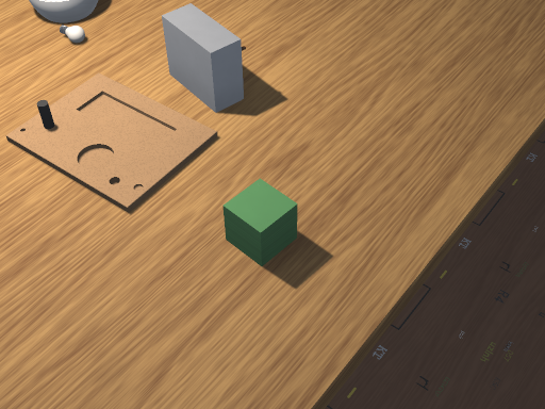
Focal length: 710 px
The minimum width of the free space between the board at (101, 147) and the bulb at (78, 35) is 86 millimetres.
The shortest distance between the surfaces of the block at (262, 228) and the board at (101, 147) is 111 millimetres.
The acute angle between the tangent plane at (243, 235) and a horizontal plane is 90 deg.
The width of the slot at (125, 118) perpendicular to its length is 46 millimetres.
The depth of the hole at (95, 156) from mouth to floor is 7 millimetres.
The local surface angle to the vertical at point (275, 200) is 90 deg.
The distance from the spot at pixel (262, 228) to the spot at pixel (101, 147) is 266 millimetres.
